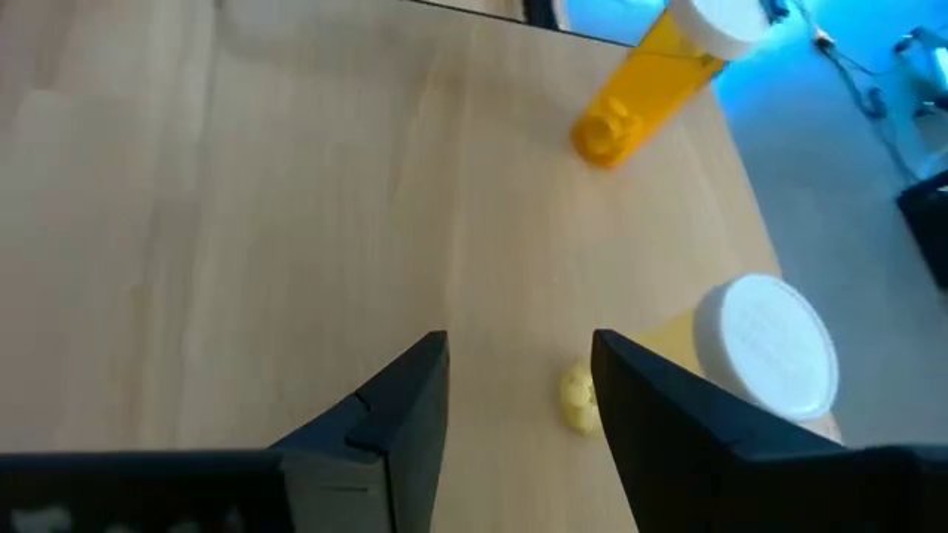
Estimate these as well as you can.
Can you say whether the gripper must move left to come in line with the orange bottle @ (651, 82), which is not moving?
a) No
b) Yes
=> a
Looking at the picture, are the fingertips to the right or to the left of the yellow bottle @ (741, 363)?
a) right
b) left
=> b
To be at the orange bottle @ (651, 82), must the yellow bottle @ (741, 363) go farther from the camera or closer to it?
a) farther
b) closer
=> a
